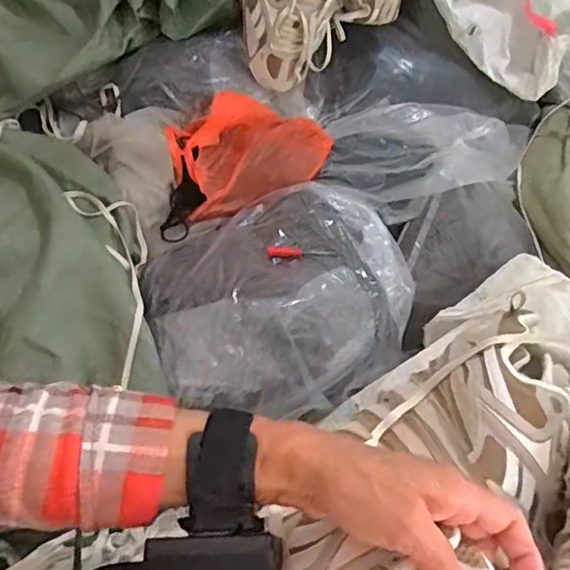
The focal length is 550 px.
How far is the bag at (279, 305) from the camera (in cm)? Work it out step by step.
Edges: (141, 290), (414, 290)
True span ≈ 37.3 cm
Span in the image = 414 - 141 = 273 px
Depth = focal length × true span / span in the image = 550 × 37.3 / 273 = 75.1 cm
